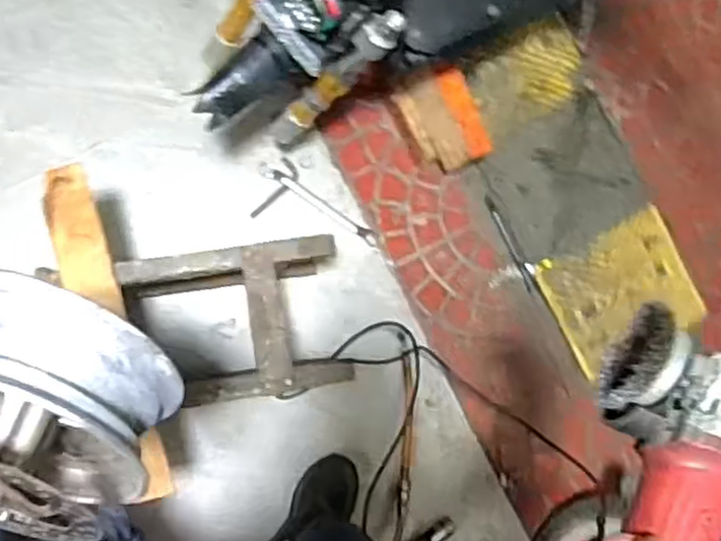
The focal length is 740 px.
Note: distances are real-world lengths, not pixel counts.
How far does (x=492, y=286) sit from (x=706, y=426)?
0.91m

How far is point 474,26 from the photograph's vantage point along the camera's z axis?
3.718 ft

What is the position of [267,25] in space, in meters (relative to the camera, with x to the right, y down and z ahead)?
(-0.121, -0.309, 0.962)

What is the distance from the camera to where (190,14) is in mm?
1339

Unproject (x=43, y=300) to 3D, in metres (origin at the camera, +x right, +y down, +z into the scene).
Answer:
(-0.165, 0.016, 0.372)

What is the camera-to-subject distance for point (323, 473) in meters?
1.30

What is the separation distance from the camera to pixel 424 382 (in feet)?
4.49

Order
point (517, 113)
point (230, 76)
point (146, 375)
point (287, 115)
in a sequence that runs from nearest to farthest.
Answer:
point (146, 375) < point (230, 76) < point (287, 115) < point (517, 113)

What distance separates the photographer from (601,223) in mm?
1523

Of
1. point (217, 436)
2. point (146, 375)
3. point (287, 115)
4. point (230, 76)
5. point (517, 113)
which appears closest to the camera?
point (146, 375)

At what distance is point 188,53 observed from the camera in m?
1.33

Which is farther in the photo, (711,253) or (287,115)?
(711,253)

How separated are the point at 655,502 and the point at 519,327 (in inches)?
35.94

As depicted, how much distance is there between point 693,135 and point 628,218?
0.22 metres

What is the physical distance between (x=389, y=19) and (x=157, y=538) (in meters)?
0.92

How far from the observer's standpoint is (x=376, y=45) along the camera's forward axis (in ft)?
3.18

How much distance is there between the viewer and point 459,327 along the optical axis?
1.40 m

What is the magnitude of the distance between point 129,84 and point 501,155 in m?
0.70

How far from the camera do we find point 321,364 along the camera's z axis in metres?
1.06

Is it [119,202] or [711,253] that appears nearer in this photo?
[119,202]

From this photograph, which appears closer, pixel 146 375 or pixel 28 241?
pixel 146 375

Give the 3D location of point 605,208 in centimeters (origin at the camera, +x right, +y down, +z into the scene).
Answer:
(47.8, -11.8, 154.1)

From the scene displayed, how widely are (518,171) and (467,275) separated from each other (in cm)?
22.3
